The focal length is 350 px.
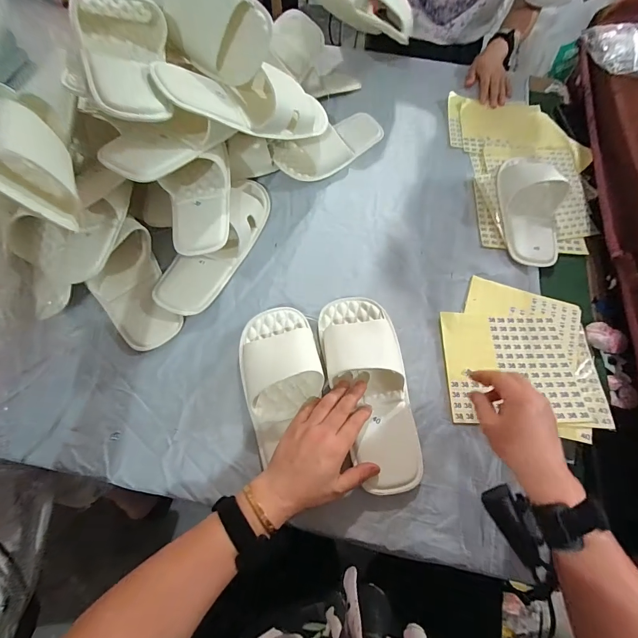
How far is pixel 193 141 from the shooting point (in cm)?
48.4

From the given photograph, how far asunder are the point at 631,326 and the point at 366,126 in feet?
1.778

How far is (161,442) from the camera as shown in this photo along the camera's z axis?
448 millimetres

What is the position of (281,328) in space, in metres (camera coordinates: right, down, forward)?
(-0.053, 0.013, 0.492)

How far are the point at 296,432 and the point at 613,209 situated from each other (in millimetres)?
595

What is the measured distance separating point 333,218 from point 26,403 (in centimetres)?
52.4

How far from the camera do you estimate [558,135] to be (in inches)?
27.02

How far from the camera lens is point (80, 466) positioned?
433mm

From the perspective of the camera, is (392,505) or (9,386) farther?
(9,386)

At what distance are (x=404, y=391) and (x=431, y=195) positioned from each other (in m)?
0.366

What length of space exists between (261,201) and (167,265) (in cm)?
18.9

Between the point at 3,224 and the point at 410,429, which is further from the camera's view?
the point at 3,224

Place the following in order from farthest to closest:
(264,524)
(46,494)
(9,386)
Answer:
(46,494) → (9,386) → (264,524)

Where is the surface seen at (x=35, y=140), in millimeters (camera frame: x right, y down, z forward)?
(-287, -180, 352)

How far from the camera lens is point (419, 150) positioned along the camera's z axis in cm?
67.2

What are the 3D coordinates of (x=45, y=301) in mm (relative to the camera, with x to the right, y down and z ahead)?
(-388, -25, 494)

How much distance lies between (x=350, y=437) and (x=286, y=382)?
0.108m

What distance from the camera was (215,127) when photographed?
48.7cm

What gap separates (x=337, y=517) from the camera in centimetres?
41.6

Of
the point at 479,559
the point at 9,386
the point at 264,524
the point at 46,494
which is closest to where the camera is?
the point at 264,524

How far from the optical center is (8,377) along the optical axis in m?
0.459

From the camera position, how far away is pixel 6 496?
1.868 ft

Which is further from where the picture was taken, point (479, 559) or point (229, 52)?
point (229, 52)
